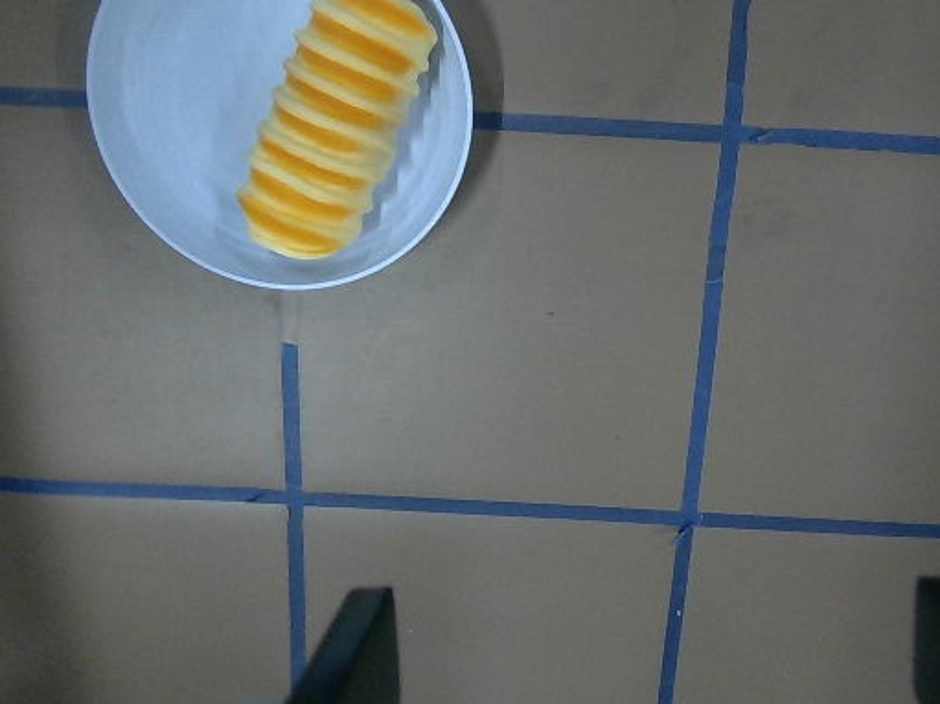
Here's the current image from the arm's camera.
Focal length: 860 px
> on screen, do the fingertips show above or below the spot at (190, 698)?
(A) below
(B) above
B
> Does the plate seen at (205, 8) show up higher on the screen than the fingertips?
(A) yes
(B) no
A
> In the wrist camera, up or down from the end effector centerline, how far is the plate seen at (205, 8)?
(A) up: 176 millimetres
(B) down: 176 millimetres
A
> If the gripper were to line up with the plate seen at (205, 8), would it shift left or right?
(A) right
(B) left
B
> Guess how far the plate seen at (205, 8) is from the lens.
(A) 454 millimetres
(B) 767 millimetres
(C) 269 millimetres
A
